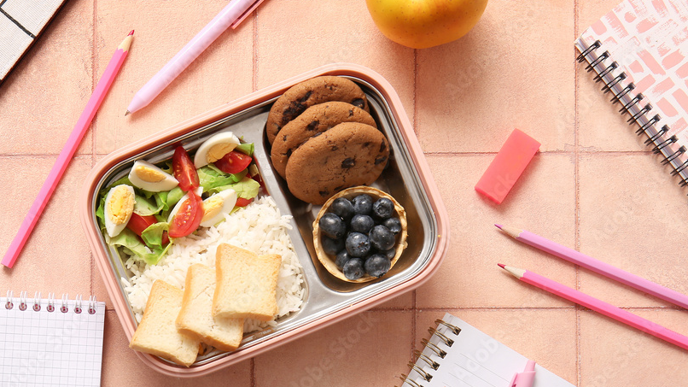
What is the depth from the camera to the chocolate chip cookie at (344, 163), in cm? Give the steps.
Edge pixels: (286, 183), (387, 140)
Physical span across the line of sight ~ 6.6 cm
Span in pixels = sqrt((387 - 286)**2 + (183 - 140)**2) = 110 px
Focal length ~ 1320 px
Distance = focal length * physical span / span in pixels = 1320 * 6.6 / 110 = 79.2 cm
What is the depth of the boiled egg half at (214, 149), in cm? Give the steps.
Edge pixels: (194, 165), (236, 136)
Physical span across the line of sight ~ 3.1 cm
Span in pixels = sqrt((236 - 194)**2 + (165 - 136)**2) = 51 px
Distance = focal length * physical span / span in pixels = 1320 * 3.1 / 51 = 80.2 cm
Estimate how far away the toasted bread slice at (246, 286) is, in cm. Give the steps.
Edge pixels: (238, 247), (238, 318)
Physical span across the line of sight ~ 4.3 cm
Span in pixels = 318 - 247 = 71 px
Distance = focal length * physical span / span in pixels = 1320 * 4.3 / 71 = 79.9 cm
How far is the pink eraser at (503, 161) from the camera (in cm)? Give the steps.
Edge pixels: (528, 135), (486, 197)
Physical span across the line of sight ~ 4.8 cm
Span in pixels = sqrt((528 - 486)**2 + (197 - 135)**2) = 75 px
Distance = focal length * physical span / span in pixels = 1320 * 4.8 / 75 = 84.5 cm
